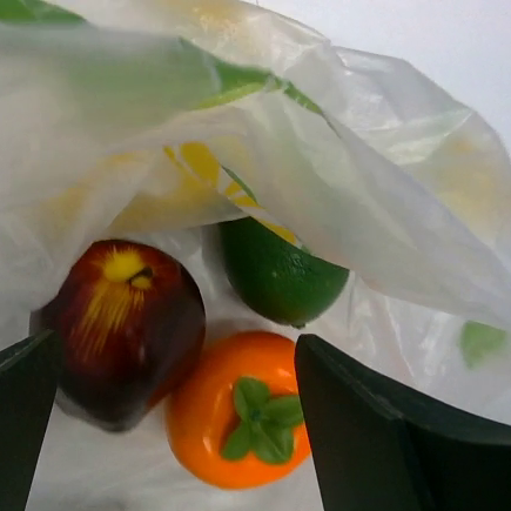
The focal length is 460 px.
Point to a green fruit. [282, 273]
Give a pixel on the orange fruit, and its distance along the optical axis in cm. [241, 410], 21.9 centimetres
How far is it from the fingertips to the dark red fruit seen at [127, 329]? 2.8 centimetres.
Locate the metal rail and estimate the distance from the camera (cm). Can't see any metal rail.
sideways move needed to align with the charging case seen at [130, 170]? No charging case in this image.
